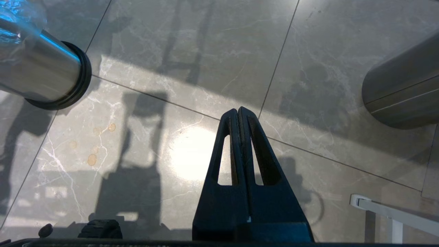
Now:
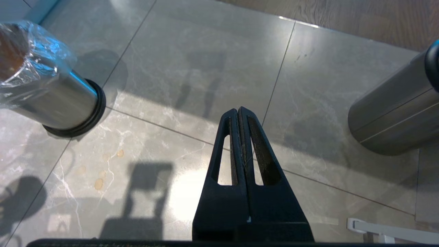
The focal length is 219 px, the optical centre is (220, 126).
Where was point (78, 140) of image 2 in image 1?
[65, 113]
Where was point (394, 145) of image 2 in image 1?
[411, 120]
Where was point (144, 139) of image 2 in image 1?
[137, 112]
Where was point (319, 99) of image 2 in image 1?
[331, 65]
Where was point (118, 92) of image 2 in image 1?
[103, 57]
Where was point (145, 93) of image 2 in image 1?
[135, 59]
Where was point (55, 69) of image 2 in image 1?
[18, 35]
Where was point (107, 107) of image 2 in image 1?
[93, 75]
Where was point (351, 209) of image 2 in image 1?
[356, 185]
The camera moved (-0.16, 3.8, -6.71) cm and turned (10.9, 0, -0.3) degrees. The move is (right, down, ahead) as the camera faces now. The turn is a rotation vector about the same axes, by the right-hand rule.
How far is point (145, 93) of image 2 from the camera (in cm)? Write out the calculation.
In image 1: (135, 59)
Lens distortion: small
Without the rotation = (135, 59) rotated by (-10.9, 0, 0.3) degrees = (139, 102)
Shift in y = 102 - 93 = 9 px, too small to triangulate
Depth: about 79.9 cm
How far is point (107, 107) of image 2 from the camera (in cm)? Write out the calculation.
In image 1: (93, 75)
Lens distortion: small
Without the rotation = (93, 75) rotated by (-10.9, 0, 0.3) degrees = (96, 117)
Shift in x = 96 - 107 = -11 px
Pixels from centre = 96 - 220 = -124 px
Depth = (focal length * move right - pixels from centre * move ahead) / shift = (219 * (-0.16) - (-124) * (-6.71)) / (-11) = (-35.04 - 832.04) / (-11) = -867.08 / (-11) = 78.8 cm
